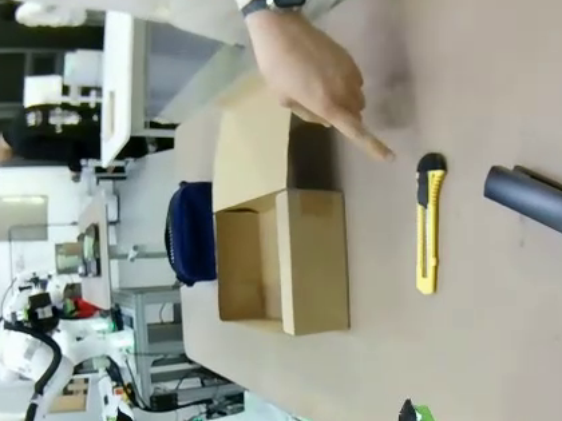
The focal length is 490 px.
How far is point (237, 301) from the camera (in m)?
0.817
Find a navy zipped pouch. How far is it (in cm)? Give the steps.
Location: (189, 231)
Endpoints: (186, 182), (192, 284)
Span in pixels = √((192 - 186)² + (284 - 182)²) = 102 px
Real span ≈ 20.9 cm
Distance = focal length · real span / span in pixels = 490 · 20.9 / 102 = 100.4 cm
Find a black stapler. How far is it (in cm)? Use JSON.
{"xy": [555, 207], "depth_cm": 31.9}
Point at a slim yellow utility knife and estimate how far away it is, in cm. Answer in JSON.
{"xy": [428, 226], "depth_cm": 48.7}
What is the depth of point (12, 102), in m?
5.389
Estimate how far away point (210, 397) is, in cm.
282.8
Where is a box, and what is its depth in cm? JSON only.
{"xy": [284, 259], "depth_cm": 60.1}
